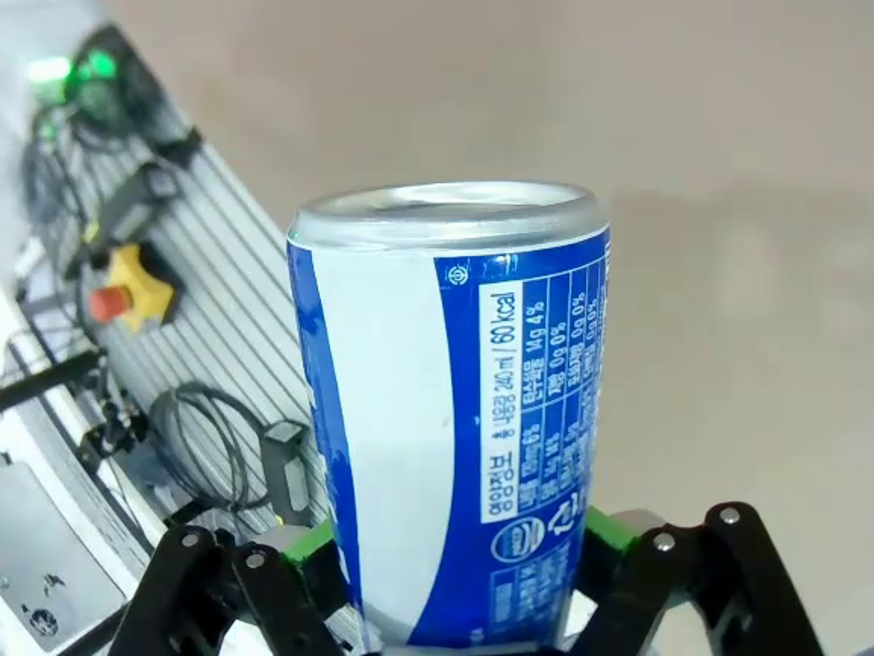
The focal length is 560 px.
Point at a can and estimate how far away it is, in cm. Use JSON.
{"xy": [450, 300], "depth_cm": 7.4}
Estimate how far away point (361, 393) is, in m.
0.081
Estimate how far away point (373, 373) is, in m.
0.079
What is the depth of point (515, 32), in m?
0.245
